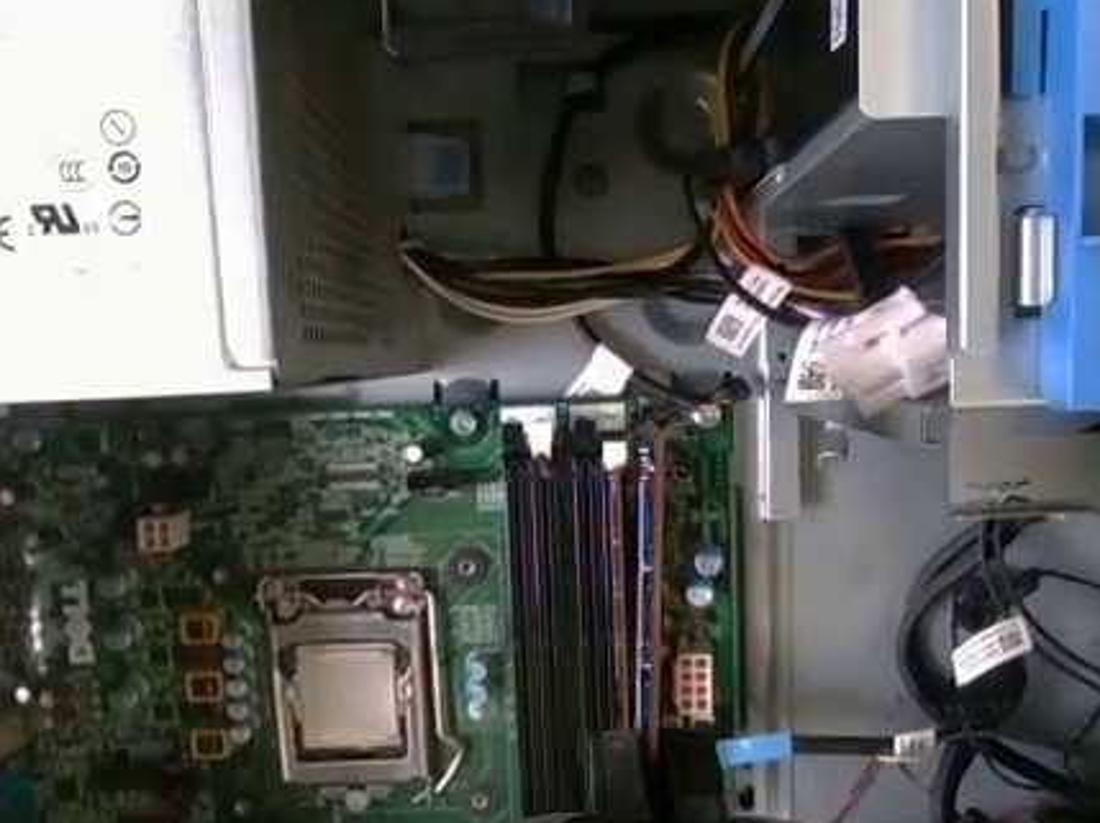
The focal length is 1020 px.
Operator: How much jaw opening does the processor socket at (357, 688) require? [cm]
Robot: 5.1 cm.
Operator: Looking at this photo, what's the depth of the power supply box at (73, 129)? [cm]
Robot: 15.4 cm.
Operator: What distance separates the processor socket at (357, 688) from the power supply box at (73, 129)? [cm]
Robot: 19.3 cm.
